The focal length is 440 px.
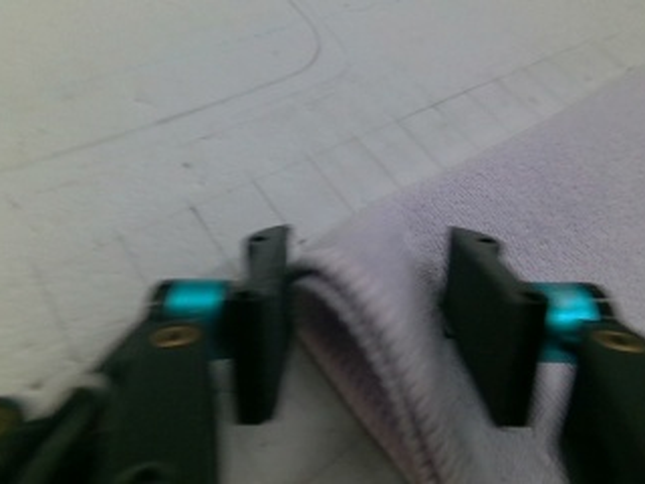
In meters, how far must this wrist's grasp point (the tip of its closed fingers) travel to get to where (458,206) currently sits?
0.038

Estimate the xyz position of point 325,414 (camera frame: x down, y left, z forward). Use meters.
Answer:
(0.038, -0.001, 0.096)

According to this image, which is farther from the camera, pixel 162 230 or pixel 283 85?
pixel 283 85

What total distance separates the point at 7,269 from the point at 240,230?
5.5 centimetres

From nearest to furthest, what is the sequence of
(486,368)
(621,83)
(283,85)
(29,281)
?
(486,368), (29,281), (283,85), (621,83)

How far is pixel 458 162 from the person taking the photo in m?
0.149

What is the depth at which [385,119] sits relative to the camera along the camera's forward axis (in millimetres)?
155

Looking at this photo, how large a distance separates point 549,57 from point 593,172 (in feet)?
0.239

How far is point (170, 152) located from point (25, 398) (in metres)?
0.072

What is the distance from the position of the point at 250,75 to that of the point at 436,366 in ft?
0.379

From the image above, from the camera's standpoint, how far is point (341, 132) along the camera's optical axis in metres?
0.147

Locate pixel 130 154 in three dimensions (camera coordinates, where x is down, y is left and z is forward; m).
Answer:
(-0.025, 0.055, 0.125)

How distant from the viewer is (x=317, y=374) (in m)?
0.087

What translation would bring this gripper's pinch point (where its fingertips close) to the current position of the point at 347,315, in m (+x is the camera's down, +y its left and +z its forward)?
(0.007, 0.006, -0.030)

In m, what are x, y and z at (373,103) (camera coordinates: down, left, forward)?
(-0.050, -0.019, 0.159)

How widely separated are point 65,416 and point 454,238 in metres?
0.076

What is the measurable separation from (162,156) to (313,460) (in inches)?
3.57

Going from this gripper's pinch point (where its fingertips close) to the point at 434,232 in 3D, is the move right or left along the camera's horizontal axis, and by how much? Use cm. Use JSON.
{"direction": "right", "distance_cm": 1.9}

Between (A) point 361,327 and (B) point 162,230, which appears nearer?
(A) point 361,327

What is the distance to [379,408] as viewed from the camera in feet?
0.269

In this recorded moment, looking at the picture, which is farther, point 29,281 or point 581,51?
point 581,51

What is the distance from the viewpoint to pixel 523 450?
8.7 centimetres

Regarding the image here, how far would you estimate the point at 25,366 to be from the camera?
0.091 m

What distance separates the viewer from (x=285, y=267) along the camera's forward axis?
3.30 inches

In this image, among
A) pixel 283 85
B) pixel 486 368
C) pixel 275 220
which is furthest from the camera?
pixel 283 85

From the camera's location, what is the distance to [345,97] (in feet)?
0.516

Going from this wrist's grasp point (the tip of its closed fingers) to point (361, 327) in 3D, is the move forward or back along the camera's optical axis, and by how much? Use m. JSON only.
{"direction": "back", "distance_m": 0.031}
